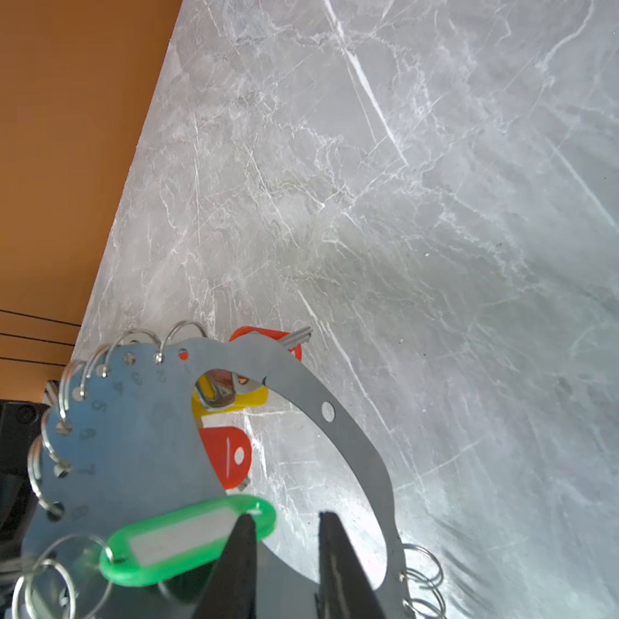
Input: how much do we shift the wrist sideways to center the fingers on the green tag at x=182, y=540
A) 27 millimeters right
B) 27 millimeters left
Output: B
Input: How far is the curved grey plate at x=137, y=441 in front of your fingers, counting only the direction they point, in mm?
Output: 22 millimeters
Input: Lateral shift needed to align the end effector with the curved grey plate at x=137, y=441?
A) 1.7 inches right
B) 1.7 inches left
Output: B
